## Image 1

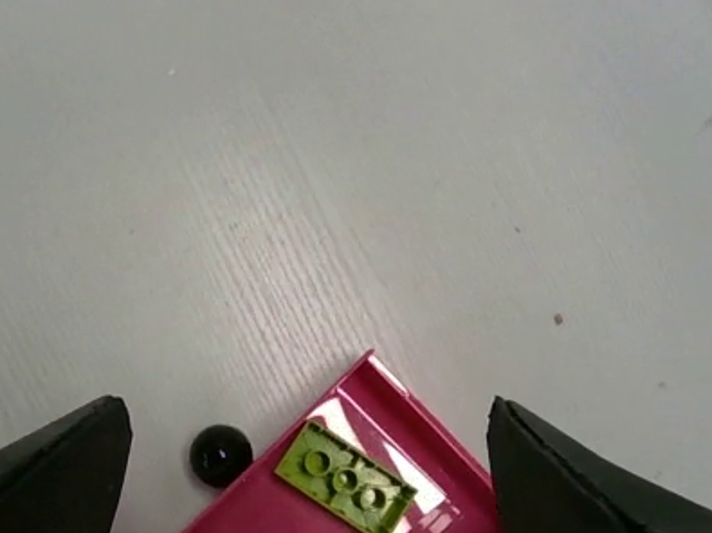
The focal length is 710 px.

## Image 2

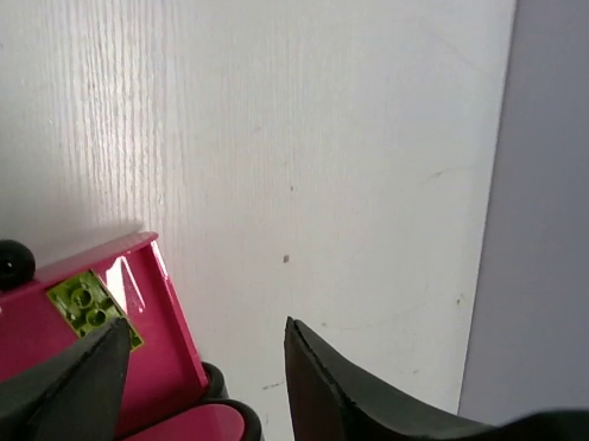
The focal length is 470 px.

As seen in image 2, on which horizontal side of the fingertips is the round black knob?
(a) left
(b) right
(a)
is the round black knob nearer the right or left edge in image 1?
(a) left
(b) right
(a)
